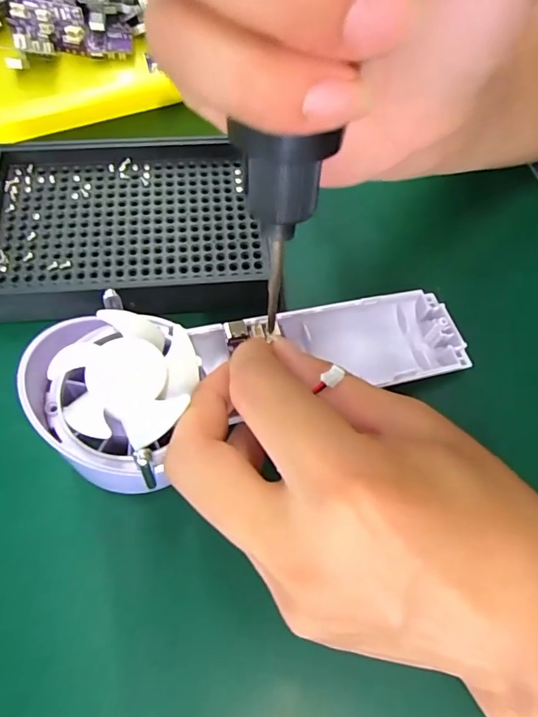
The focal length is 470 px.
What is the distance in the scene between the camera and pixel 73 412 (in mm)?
152

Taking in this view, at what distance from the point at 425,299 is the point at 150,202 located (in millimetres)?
144

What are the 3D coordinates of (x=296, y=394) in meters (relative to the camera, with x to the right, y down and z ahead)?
(0.008, 0.010, 0.131)

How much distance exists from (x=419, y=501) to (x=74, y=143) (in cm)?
23.2

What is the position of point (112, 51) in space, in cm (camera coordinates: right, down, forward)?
(-9.6, -18.8, 28.8)

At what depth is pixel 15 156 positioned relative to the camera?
0.779ft

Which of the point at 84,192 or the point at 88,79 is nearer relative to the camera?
the point at 84,192

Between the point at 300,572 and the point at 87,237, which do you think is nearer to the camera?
the point at 300,572

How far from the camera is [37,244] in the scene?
224 millimetres

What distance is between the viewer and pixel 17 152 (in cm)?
23.7

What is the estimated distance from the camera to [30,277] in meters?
0.22

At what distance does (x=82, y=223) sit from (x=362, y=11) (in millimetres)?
180

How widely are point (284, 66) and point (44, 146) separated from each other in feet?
0.63

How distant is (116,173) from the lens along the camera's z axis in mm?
243

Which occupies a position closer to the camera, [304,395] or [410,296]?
[304,395]

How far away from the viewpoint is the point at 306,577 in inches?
4.66

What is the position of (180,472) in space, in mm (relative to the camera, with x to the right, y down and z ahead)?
(-26, 33, 137)

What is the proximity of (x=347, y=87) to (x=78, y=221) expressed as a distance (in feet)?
0.57

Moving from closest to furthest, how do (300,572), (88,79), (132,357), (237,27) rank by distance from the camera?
1. (237,27)
2. (300,572)
3. (132,357)
4. (88,79)

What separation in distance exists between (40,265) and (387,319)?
16.4 cm

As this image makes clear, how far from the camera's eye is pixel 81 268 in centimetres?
22.0

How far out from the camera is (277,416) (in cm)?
12.8

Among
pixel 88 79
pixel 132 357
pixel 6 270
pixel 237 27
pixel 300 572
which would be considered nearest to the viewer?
pixel 237 27
